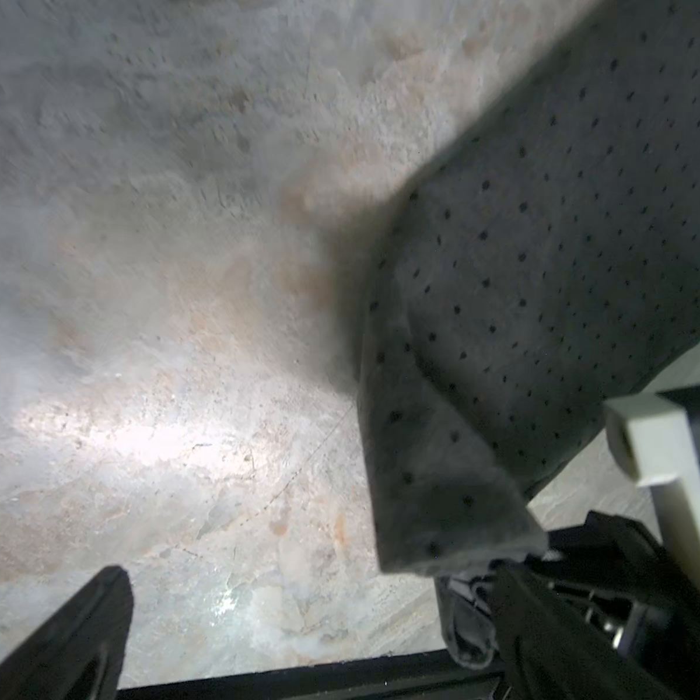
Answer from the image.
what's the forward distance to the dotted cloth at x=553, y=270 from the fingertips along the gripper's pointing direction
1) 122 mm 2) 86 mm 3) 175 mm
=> 3
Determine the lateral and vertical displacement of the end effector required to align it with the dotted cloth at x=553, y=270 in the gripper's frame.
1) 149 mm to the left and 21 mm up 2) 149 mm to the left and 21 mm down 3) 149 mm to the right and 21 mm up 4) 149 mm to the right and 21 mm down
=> 3
